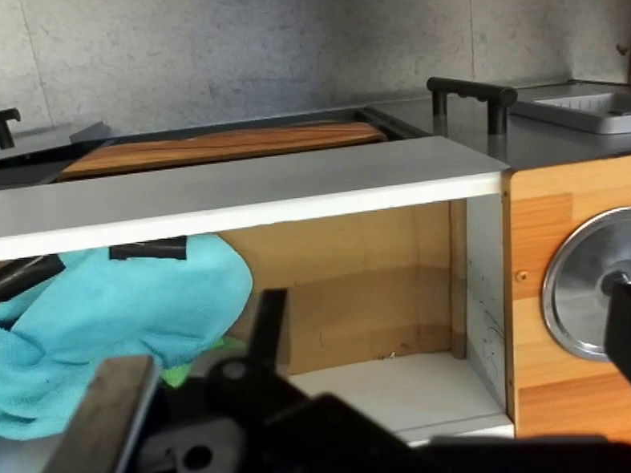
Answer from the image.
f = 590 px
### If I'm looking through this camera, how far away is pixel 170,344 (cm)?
Pixel 170,344 sits about 36.4 centimeters away.

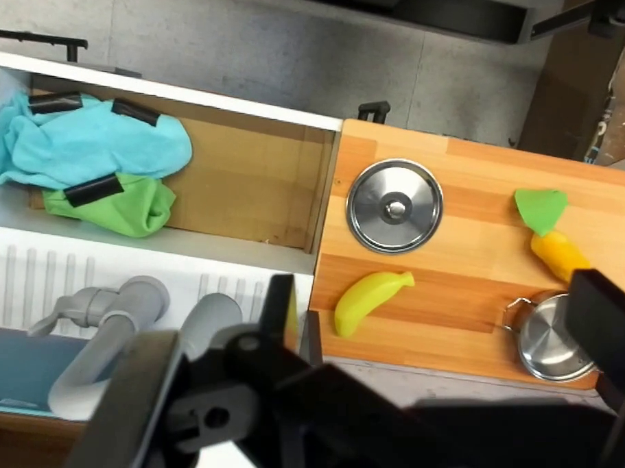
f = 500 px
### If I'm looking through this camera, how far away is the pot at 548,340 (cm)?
The pot at 548,340 sits about 51.3 centimeters away.

